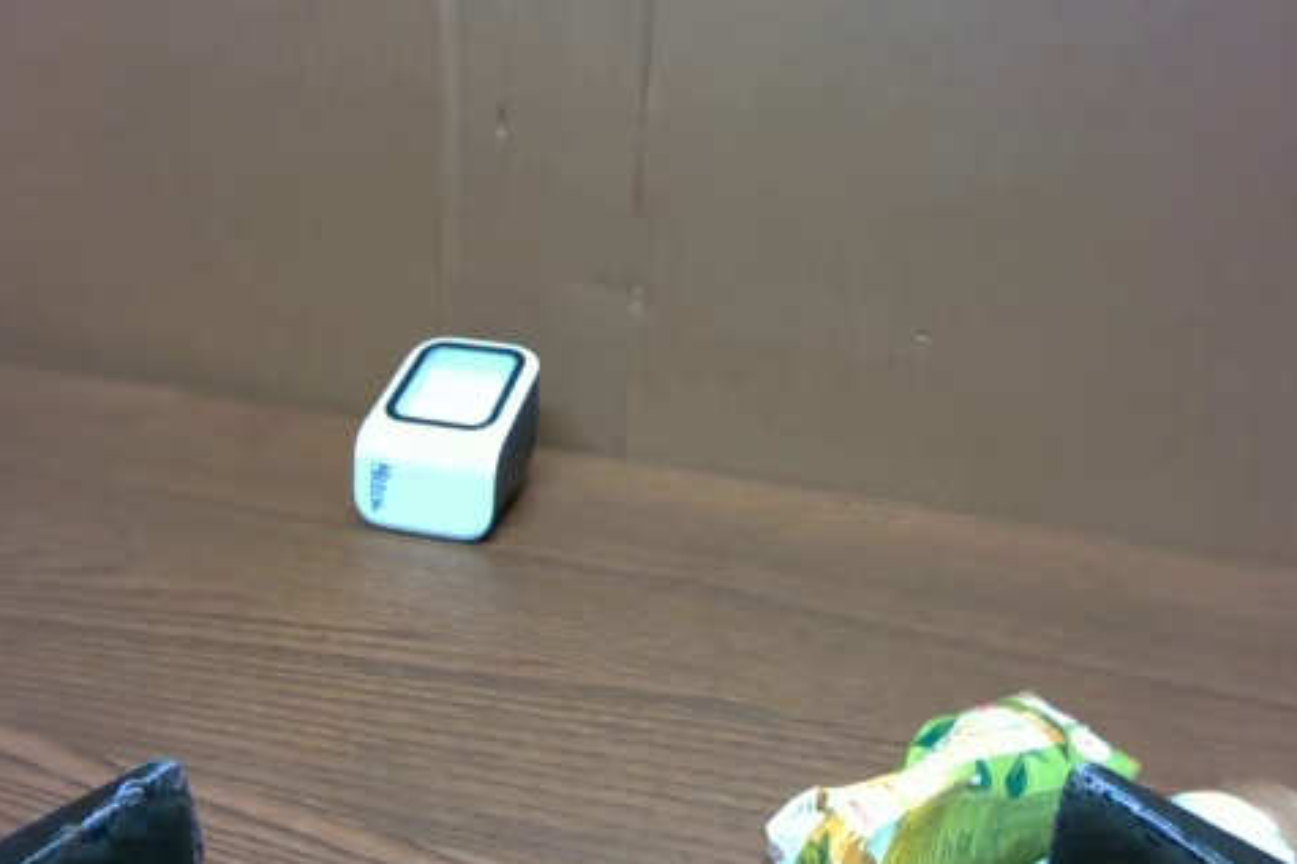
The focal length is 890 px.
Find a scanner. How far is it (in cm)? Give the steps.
Position in the image: (448, 440)
Edge pixels: (364, 421), (533, 451)
Apparent span = sqrt((533 - 364)**2 + (451 - 421)**2) = 172 px
True span ~ 10.8 cm
Distance from the camera = focal length * true span / apparent span = 890 * 10.8 / 172 = 55.9 cm
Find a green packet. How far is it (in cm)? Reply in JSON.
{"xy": [949, 808], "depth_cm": 29.4}
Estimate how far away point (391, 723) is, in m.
0.38
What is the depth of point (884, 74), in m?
0.54
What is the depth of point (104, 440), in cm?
64.2
